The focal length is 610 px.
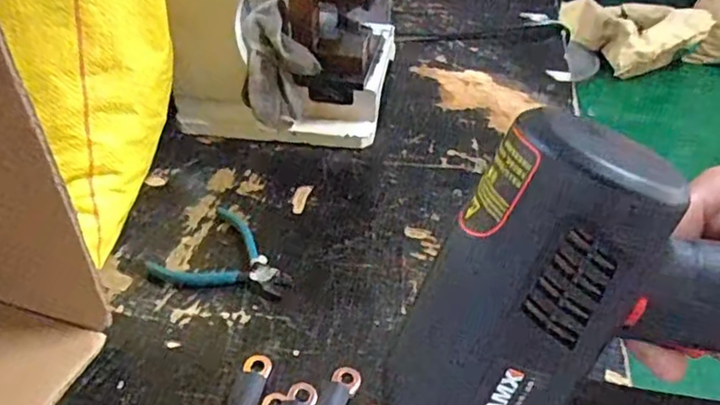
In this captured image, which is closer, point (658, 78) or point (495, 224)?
point (495, 224)

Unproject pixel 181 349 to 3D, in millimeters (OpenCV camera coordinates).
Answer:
(-131, 108, 457)

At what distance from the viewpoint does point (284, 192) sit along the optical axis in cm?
59.5

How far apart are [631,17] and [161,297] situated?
95.26 inches

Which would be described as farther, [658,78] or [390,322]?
[658,78]

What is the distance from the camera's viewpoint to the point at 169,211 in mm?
581

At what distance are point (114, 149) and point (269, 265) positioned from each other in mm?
157

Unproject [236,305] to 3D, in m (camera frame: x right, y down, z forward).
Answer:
(-0.096, 0.081, 0.484)

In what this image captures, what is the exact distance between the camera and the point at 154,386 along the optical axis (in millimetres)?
432

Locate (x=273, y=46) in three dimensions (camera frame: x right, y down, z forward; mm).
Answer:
(-87, -158, 624)

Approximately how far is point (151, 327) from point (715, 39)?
2456 millimetres

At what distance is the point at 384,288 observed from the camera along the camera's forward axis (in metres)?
0.498

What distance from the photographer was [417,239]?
543mm

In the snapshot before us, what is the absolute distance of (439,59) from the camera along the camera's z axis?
31.85 inches

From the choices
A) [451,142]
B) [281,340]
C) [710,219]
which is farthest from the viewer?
[451,142]

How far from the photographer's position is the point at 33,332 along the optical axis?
449mm

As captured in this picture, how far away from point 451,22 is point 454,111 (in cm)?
24.2

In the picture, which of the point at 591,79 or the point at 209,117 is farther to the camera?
the point at 591,79

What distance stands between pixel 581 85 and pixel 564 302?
2334 mm

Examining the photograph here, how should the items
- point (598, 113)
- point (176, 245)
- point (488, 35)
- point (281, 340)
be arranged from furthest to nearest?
point (598, 113)
point (488, 35)
point (176, 245)
point (281, 340)

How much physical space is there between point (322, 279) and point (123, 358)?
159 millimetres

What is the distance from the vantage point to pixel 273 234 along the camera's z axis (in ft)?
1.785

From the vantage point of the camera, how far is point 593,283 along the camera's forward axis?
198 millimetres
